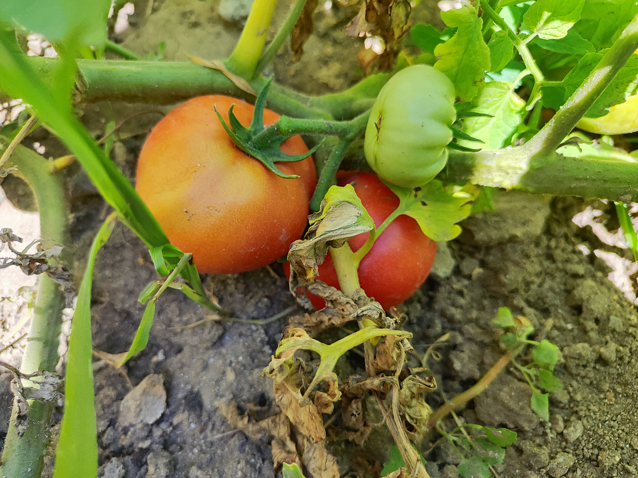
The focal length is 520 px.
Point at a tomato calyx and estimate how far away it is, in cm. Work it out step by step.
Position in the image: (253, 137)
Edges: (230, 105), (297, 176)
Size in pixels = sqrt((297 - 230)^2 + (176 - 105)^2) = 98 px
Physical size ≈ 4.3 cm
Distance = focal length * physical size / size in pixels = 520 * 4.3 / 98 = 22.8 cm
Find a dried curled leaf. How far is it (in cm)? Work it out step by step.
Position in the image: (327, 233)
Edges: (290, 290), (355, 193)
Size in pixels = sqrt((355 - 290)^2 + (290 - 193)^2) = 117 px
Physical size ≈ 4.7 cm
Distance = focal length * physical size / size in pixels = 520 * 4.7 / 117 = 20.9 cm
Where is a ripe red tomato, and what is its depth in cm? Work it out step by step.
Position in the image: (223, 188)
Edges: (155, 127), (286, 249)
Size in pixels = sqrt((286 - 155)^2 + (249 - 127)^2) = 179 px
Physical size ≈ 7.9 cm
Distance = focal length * physical size / size in pixels = 520 * 7.9 / 179 = 22.9 cm
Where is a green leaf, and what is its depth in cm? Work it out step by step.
Position in the image: (463, 52)
Edges: (461, 7), (466, 101)
Size in pixels = sqrt((466 - 461)^2 + (101 - 7)^2) = 94 px
Physical size ≈ 4.0 cm
Distance = focal length * physical size / size in pixels = 520 * 4.0 / 94 = 22.1 cm
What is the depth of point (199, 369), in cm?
25.6
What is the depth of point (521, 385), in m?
0.260
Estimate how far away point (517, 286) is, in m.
0.281
